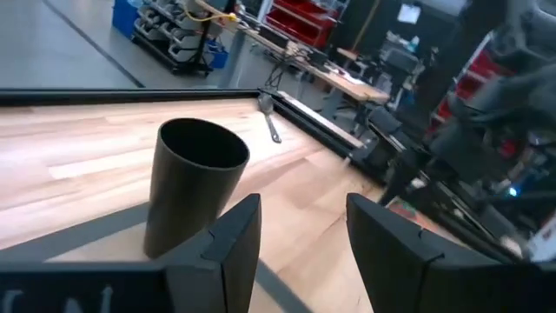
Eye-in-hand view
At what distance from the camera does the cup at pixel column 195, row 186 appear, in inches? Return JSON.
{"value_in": 8.6}

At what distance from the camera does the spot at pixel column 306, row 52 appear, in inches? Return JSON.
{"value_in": 88.2}

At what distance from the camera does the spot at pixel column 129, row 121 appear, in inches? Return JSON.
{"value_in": 17.8}

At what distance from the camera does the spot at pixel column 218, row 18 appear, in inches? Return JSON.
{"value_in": 103.3}

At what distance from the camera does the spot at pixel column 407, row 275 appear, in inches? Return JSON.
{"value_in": 2.5}

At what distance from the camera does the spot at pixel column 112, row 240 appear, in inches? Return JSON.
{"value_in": 10.8}

